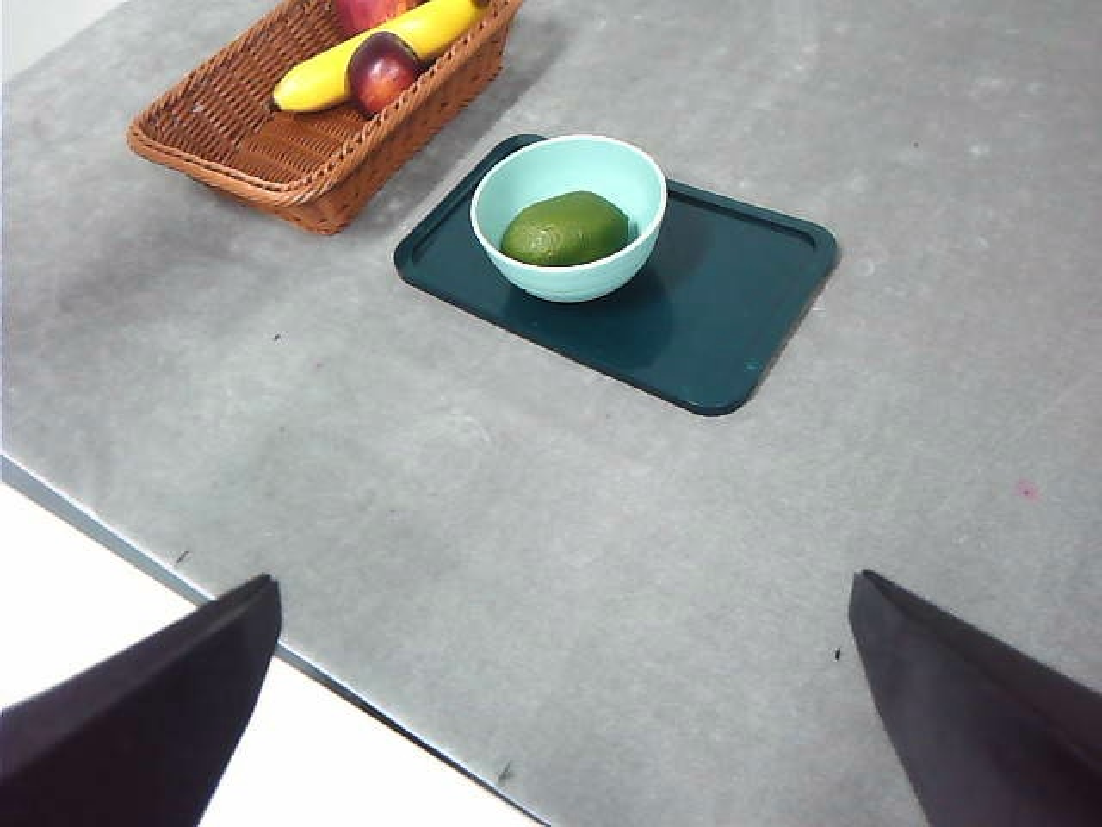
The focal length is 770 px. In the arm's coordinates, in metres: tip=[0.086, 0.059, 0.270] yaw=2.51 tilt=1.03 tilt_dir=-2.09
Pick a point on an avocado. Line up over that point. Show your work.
Avocado: pixel (565, 230)
Spot straight below the gripper: below the picture
Gap right in the picture: about -0.036 m
Gap up in the picture: about 0.320 m
Picture right, in the arm's axes = (cos(yaw), sin(yaw)) = (cos(2.51), sin(2.51)) = (-0.807, 0.590)
Picture up, in the arm's axes = (-sin(yaw), cos(yaw)) = (-0.590, -0.807)
Move = gap right * picture right + gap up * picture up = -0.036 * (-0.807, 0.590) + 0.320 * (-0.590, -0.807) = (-0.160, -0.279) m
New position = tip + move = (0.086, 0.059) + (-0.160, -0.279) = (-0.074, -0.220) m
Distance to move = sqrt((-0.160)^2 + (-0.279)^2) = 0.322 m
Lined up already (within 0.02 m)? 0.322 >= 0.02, so no
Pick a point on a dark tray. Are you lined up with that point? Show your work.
Dark tray: pixel (741, 283)
Spot straight below the gripper: below the picture
Gap right in the picture: about 0.068 m
Gap up in the picture: about 0.314 m
Picture right, in the arm's axes = (cos(yaw), sin(yaw)) = (cos(2.51), sin(2.51)) = (-0.807, 0.590)
Picture up, in the arm's axes = (-sin(yaw), cos(yaw)) = (-0.590, -0.807)
Move = gap right * picture right + gap up * picture up = 0.068 * (-0.807, 0.590) + 0.314 * (-0.590, -0.807) = (-0.240, -0.213) m
New position = tip + move = (0.086, 0.059) + (-0.240, -0.213) = (-0.154, -0.154) m
Distance to move = sqrt((-0.240)^2 + (-0.213)^2) = 0.321 m
Lined up (within 0.02 m)? 0.321 >= 0.02, so no
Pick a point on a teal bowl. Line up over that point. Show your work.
Teal bowl: pixel (519, 174)
Spot straight below the gripper: below the picture
Gap right in the picture: about -0.066 m
Gap up in the picture: about 0.377 m
Picture right, in the arm's axes = (cos(yaw), sin(yaw)) = (cos(2.51), sin(2.51)) = (-0.807, 0.590)
Picture up, in the arm's axes = (-sin(yaw), cos(yaw)) = (-0.590, -0.807)
Move = gap right * picture right + gap up * picture up = -0.066 * (-0.807, 0.590) + 0.377 * (-0.590, -0.807) = (-0.169, -0.343) m
New position = tip + move = (0.086, 0.059) + (-0.169, -0.343) = (-0.083, -0.284) m
Distance to move = sqrt((-0.169)^2 + (-0.343)^2) = 0.382 m
Lined up already (within 0.02 m)? 0.382 >= 0.02, so no
